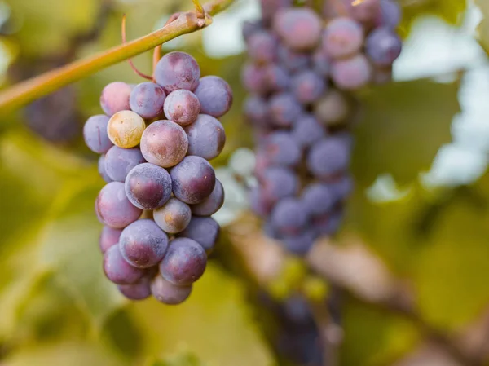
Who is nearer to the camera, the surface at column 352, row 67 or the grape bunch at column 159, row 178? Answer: Between the grape bunch at column 159, row 178 and the surface at column 352, row 67, the nearer to the camera turns out to be the grape bunch at column 159, row 178.
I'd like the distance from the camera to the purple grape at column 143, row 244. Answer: The z-distance from the camera to the purple grape at column 143, row 244 is 277 mm.
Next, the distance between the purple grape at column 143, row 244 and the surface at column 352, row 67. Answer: Straight-line distance, the purple grape at column 143, row 244 to the surface at column 352, row 67: 142 mm.
